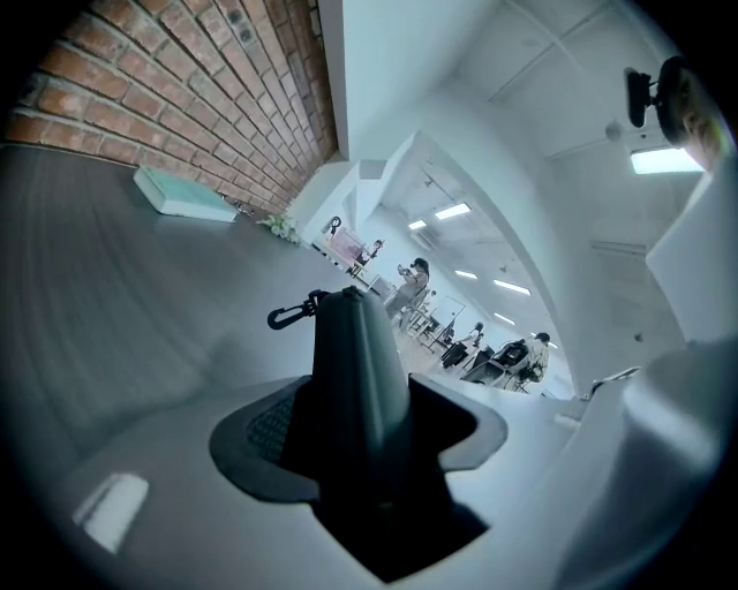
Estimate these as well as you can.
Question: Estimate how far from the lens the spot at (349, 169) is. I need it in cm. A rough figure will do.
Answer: Maybe 117cm.

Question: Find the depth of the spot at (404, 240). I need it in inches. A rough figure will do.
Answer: Its depth is about 191in.

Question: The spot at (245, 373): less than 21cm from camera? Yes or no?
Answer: yes

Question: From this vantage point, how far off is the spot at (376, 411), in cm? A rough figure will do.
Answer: 8cm or so.

